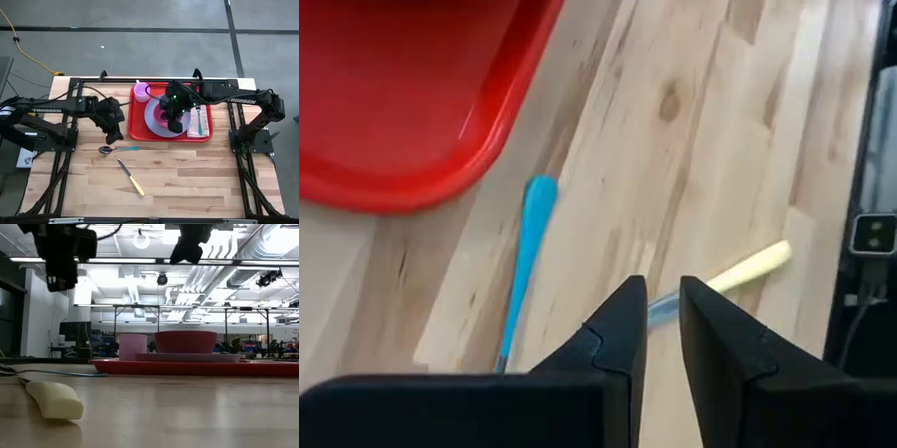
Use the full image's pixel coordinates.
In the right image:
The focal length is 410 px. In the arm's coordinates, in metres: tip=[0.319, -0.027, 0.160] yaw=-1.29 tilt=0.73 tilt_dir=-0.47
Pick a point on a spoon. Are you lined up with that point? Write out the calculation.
Spoon: at (526, 269)
Where the gripper would land, going straight down: (511, 295)
Error right in the picture ≈ 0.009 m
Error up in the picture ≈ 0.016 m
Picture right, in the arm's axes = (cos(yaw), sin(yaw)) = (cos(-1.29), sin(-1.29)) = (0.277, -0.961)
Picture up, in the arm's axes = (-sin(yaw), cos(yaw)) = (0.961, 0.277)
Move = error right · picture right + error up · picture up = 0.009 · (0.277, -0.961) + 0.016 · (0.961, 0.277) = (0.018, -0.004) m
New position = tip + move = (0.319, -0.027) + (0.018, -0.004) = (0.337, -0.031) m
Distance to move = √(0.018² + (-0.004)²) = 0.018 m
Lined up (within 0.02 m)? 0.018 < 0.02, so yes
